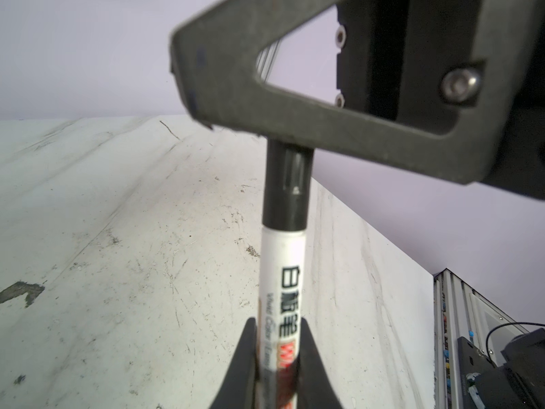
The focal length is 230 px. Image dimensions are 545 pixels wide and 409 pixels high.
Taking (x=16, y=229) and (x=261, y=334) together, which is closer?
(x=261, y=334)

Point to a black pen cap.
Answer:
[285, 191]

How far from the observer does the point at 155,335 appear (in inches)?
9.55

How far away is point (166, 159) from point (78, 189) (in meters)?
0.149

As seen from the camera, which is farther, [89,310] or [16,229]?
[16,229]

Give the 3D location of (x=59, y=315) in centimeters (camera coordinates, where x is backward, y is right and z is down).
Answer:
(-22.2, -20.0, 9.8)

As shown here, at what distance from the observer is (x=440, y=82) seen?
57mm

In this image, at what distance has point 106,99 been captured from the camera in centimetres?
43.5

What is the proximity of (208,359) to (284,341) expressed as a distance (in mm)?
231

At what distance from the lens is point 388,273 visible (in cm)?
48.6

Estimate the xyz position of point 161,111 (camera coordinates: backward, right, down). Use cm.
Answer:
(-54.1, -25.7, -20.2)

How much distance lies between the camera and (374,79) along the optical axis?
78 millimetres

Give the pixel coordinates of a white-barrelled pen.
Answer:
(283, 269)

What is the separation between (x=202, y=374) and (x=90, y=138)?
388mm

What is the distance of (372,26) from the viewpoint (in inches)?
2.83

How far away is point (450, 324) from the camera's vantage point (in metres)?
0.458

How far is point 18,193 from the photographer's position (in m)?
0.284

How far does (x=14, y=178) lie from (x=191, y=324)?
0.281 metres

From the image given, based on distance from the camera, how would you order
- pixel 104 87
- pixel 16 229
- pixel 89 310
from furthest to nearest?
pixel 104 87 → pixel 16 229 → pixel 89 310
